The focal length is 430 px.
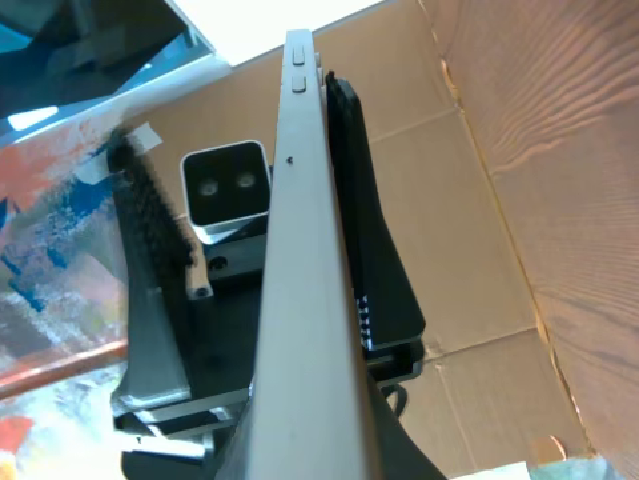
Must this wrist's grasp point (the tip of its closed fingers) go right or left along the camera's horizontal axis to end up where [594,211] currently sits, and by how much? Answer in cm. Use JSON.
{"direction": "right", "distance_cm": 26.6}

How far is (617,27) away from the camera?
11.83 inches

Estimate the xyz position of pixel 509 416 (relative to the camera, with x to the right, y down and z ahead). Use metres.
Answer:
(0.312, 0.291, 0.724)

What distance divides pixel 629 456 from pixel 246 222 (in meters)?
0.624

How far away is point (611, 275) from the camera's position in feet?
1.414

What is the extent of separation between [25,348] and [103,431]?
0.226 metres

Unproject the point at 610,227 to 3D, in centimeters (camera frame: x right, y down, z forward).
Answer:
(26.4, -1.2, 40.2)

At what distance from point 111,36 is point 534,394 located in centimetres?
96.7

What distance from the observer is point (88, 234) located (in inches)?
31.41

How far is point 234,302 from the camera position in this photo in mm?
161

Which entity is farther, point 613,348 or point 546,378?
point 546,378

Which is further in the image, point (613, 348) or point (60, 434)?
point (60, 434)

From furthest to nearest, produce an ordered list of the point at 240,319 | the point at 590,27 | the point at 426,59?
the point at 426,59, the point at 590,27, the point at 240,319

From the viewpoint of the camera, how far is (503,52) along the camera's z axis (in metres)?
0.488

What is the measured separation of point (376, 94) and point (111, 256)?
56.3 centimetres

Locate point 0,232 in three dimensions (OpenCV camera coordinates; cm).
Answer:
(-63.4, -1.5, 82.2)

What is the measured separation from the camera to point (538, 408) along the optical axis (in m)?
0.718

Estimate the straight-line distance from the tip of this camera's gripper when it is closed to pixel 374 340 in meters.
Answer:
0.038

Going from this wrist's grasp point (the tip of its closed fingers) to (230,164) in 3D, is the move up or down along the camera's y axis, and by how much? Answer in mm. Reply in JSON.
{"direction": "up", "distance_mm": 70}

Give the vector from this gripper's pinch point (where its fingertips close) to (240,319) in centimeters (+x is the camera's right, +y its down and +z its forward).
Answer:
(-2.4, -0.6, 5.9)

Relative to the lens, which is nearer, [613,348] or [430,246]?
[613,348]

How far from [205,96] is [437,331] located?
22.60 inches

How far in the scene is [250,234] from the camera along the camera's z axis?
0.642 ft

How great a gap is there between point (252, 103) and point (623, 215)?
22.67 inches

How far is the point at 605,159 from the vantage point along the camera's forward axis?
0.372 metres

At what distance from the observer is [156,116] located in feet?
2.546

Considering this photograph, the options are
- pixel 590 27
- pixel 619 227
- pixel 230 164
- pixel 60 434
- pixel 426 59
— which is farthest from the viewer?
pixel 60 434
